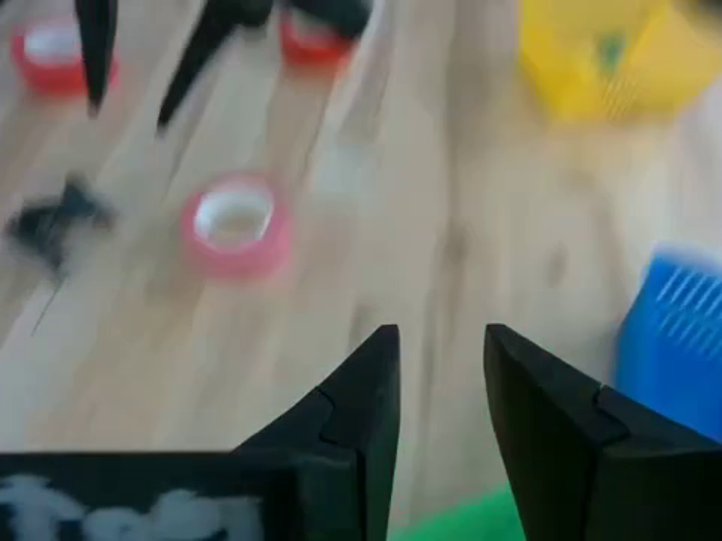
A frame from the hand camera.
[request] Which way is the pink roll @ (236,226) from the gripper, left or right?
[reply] left
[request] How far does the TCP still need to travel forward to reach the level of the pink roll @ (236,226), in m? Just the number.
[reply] 0.201
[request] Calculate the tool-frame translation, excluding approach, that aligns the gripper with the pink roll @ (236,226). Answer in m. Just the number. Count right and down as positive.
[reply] [-0.117, 0.028]
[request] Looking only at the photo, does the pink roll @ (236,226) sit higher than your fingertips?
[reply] yes
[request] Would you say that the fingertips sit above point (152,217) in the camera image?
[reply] no
